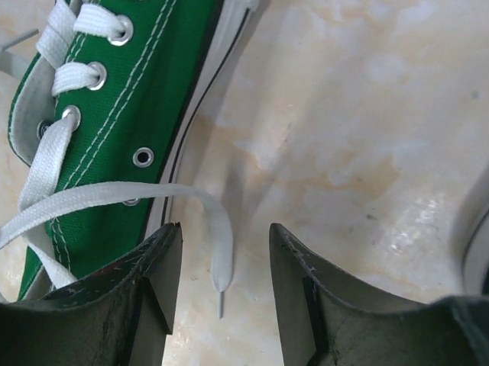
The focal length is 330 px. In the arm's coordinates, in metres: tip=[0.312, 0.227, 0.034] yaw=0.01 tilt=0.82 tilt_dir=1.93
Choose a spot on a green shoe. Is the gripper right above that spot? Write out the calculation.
Green shoe: pixel (124, 68)
Spot straight below the gripper: (236, 222)
Offset right in the image ≈ -0.022 m
Offset up in the image ≈ 0.064 m
Image right, in the arm's axes = (cos(yaw), sin(yaw)) = (cos(0.01), sin(0.01)) = (1.000, 0.010)
Image up, in the arm's axes = (-sin(yaw), cos(yaw)) = (-0.010, 1.000)
Move = offset right * image right + offset up * image up = -0.022 * (1.000, 0.010) + 0.064 * (-0.010, 1.000) = (-0.023, 0.064) m
New position = tip + move = (0.312, 0.227) + (-0.023, 0.064) = (0.289, 0.291) m
Distance to move = sqrt((-0.023)^2 + 0.064^2) = 0.068 m
Lined up (within 0.02 m)? 0.068 >= 0.02, so no
